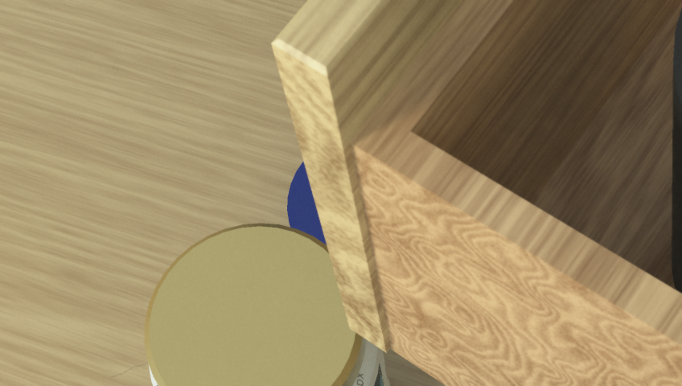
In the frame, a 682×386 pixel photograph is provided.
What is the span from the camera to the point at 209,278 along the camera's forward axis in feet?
1.358

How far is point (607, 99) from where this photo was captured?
37.4 cm

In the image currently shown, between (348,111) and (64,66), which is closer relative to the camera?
(348,111)

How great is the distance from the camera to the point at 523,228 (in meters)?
0.236

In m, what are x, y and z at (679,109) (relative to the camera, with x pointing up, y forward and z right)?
(0.016, 0.259, 0.066)

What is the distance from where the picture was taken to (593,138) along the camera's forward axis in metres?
0.370

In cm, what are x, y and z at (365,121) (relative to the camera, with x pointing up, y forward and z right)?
(1.3, 24.8, 0.5)

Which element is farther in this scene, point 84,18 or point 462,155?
point 84,18

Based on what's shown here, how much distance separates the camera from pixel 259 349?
1.321 ft

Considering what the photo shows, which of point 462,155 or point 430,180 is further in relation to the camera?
point 462,155

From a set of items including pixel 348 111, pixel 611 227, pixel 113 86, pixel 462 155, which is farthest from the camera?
pixel 113 86

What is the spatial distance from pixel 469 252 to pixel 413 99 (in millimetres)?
31

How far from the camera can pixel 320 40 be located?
0.224 metres

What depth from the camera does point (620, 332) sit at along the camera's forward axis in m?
0.237

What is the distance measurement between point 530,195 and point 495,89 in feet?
0.275

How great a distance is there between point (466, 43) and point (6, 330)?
35.0 centimetres

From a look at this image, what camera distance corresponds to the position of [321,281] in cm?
41.0

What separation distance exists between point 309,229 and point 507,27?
0.283 meters

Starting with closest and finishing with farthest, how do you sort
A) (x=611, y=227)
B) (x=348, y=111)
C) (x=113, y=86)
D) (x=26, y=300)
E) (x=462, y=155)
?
(x=348, y=111) < (x=462, y=155) < (x=611, y=227) < (x=26, y=300) < (x=113, y=86)

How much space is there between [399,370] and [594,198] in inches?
7.30

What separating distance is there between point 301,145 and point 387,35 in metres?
0.035

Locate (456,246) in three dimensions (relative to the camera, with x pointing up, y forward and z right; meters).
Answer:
(-0.010, 0.256, 0.022)

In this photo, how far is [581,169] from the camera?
1.202 ft
